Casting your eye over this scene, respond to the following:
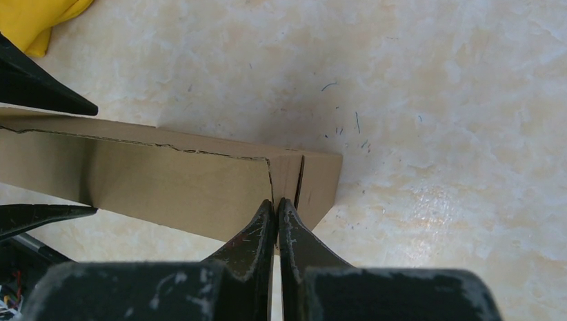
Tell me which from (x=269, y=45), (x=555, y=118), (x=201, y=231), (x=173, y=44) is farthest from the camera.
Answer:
(x=173, y=44)

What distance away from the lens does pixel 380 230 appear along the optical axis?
332 millimetres

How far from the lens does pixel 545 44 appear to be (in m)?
0.289

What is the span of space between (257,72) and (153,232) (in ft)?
0.871

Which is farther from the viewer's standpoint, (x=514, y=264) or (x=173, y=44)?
(x=173, y=44)

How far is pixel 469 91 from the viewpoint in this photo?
12.12 inches

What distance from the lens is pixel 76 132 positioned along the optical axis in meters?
0.190

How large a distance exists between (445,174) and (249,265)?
0.991ft

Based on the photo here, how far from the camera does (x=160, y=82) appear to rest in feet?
1.378

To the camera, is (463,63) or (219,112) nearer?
(463,63)

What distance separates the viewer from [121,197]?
0.670 ft

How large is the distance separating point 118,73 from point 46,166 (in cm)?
26.8

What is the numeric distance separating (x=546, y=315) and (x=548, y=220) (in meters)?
0.093

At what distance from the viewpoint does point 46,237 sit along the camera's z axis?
1.587ft

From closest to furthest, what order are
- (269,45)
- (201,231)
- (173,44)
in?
(201,231)
(269,45)
(173,44)

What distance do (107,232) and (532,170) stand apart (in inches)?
21.49

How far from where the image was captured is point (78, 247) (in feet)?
1.521

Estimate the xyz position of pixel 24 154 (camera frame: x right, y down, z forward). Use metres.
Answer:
(-0.195, -0.004, 0.223)

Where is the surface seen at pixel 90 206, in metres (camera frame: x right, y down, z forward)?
(-0.142, 0.034, 0.218)

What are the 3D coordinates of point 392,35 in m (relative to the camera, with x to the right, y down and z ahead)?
(0.121, -0.139, 0.331)

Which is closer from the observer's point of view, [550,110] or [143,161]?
[143,161]

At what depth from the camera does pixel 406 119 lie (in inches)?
12.82

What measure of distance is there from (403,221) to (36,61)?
1.995 feet
